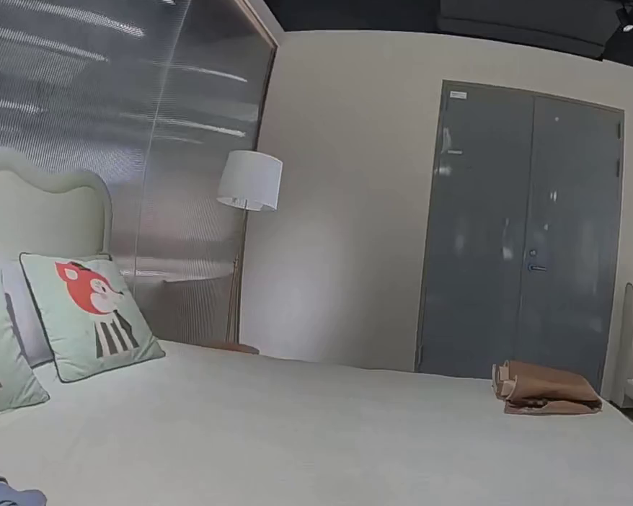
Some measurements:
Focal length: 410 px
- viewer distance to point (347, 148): 10.1ft
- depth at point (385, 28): 10.1ft
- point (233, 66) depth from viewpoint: 9.1ft
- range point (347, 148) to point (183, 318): 5.5ft
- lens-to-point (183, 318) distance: 8.2ft
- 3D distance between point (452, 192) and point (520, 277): 2.6ft
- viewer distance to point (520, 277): 8.7ft
